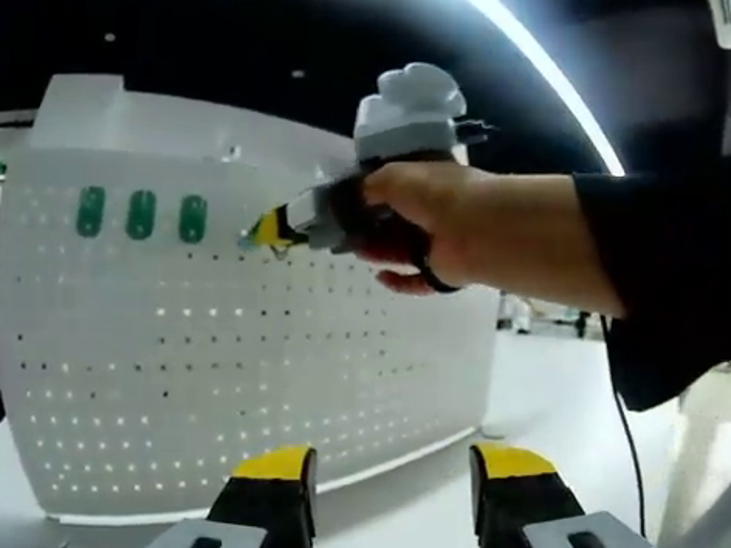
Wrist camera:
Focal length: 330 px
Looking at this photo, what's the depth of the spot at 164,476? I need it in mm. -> 240mm.
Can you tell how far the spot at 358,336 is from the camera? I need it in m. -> 0.383m.
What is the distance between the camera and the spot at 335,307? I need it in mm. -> 365mm.
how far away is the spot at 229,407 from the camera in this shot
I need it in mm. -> 290mm.
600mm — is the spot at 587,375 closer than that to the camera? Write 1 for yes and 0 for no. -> 0
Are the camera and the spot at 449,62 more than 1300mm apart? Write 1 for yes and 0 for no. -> 1
